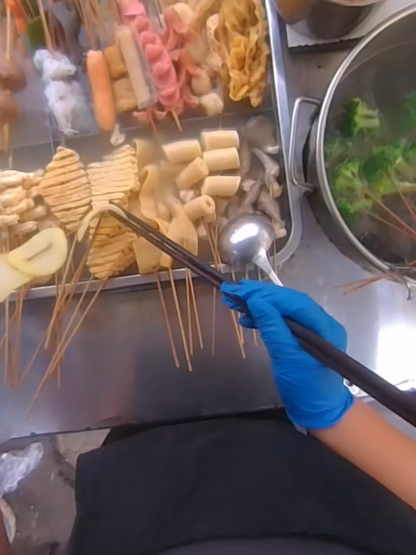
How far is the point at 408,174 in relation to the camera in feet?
1.621

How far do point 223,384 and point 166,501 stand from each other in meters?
0.260

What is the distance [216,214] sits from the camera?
18.84 inches

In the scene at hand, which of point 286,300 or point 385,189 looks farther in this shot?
point 385,189

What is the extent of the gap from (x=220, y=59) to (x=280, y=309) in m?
0.325

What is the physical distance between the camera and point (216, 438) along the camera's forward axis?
0.323m

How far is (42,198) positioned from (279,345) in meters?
0.341

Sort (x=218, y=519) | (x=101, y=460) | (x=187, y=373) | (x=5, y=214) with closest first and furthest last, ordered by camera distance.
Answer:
(x=218, y=519)
(x=101, y=460)
(x=5, y=214)
(x=187, y=373)

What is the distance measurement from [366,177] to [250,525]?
399 mm

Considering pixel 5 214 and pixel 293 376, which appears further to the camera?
pixel 5 214

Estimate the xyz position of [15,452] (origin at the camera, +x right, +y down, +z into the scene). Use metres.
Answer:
(-0.665, 0.599, 1.273)

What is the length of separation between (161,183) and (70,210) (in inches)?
4.69

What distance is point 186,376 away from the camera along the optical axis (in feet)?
1.697

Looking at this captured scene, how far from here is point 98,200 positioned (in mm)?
468

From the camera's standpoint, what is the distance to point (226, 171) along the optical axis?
0.477 metres

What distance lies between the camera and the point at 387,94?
19.07 inches

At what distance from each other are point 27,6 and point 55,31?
0.042 meters

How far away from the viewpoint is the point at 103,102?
1.520 feet

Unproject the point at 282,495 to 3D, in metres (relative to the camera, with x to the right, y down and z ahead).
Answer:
(0.047, 0.143, 0.258)

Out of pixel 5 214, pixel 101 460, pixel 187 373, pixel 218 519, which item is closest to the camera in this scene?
pixel 218 519

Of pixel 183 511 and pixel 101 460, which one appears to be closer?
pixel 183 511

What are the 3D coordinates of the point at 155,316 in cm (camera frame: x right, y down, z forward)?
(-7.0, 5.0, 49.5)

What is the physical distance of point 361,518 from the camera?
0.781 ft
